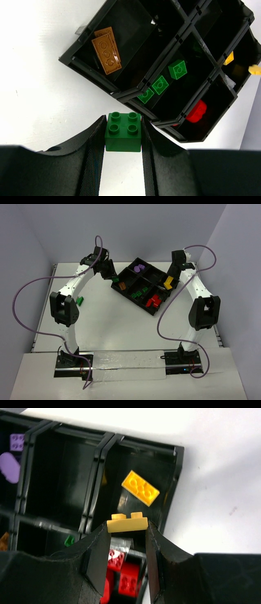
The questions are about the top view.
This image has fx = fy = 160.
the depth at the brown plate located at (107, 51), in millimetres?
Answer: 273 mm
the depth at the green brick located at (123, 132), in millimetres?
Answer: 136 mm
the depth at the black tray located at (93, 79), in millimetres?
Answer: 272 mm
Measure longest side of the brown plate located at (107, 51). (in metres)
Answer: 0.063 m
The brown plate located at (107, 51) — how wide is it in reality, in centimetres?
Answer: 3.2 cm
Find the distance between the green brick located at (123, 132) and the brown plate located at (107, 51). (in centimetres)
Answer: 17.9 cm
